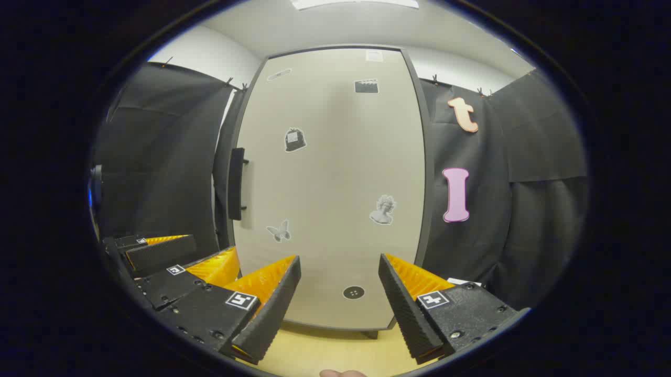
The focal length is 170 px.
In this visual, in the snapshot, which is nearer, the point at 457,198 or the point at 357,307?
the point at 357,307

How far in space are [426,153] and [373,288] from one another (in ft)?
0.91

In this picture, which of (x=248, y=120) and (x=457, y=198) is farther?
(x=457, y=198)

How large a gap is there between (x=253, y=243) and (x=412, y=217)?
0.964 feet

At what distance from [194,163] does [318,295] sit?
1.20 metres

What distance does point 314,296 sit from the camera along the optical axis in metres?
0.27

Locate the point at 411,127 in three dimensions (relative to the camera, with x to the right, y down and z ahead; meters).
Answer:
(0.122, -0.121, 0.237)

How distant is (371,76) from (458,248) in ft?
3.50

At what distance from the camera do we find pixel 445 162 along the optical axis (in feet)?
2.61

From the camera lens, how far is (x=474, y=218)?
751mm

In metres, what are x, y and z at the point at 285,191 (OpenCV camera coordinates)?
(-0.087, -0.001, 0.276)

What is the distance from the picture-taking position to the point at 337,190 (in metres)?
0.26

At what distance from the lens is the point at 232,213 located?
26.9cm

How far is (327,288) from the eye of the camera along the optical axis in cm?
26.7

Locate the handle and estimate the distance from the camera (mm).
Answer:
[237, 183], 264 mm

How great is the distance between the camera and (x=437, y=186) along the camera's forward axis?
0.81 metres

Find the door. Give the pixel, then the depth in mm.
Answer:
(330, 173), 263 mm

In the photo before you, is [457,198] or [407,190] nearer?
[407,190]

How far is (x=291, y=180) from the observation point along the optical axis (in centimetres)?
27.4
